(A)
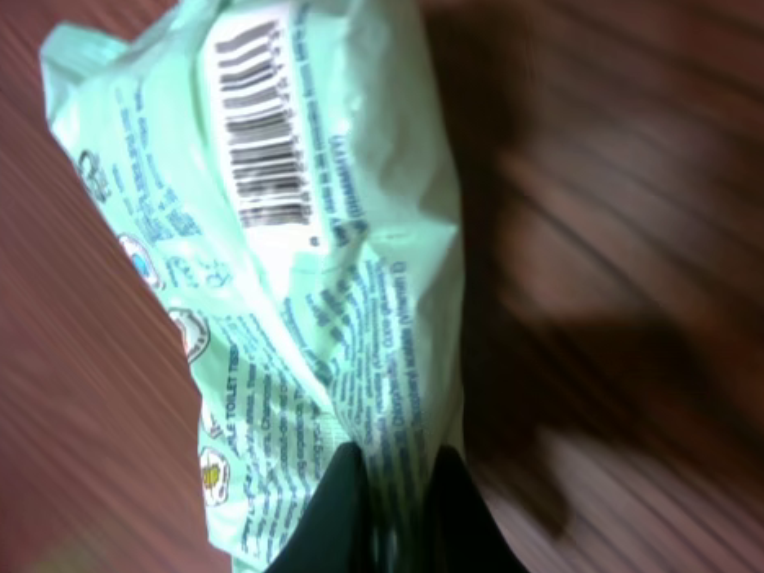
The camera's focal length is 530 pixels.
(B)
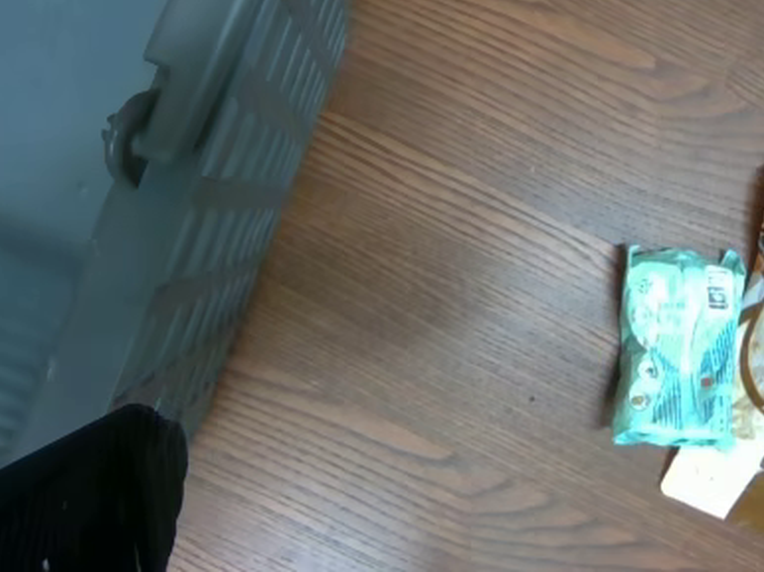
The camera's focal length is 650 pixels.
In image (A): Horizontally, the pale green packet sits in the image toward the left.
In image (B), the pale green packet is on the right.
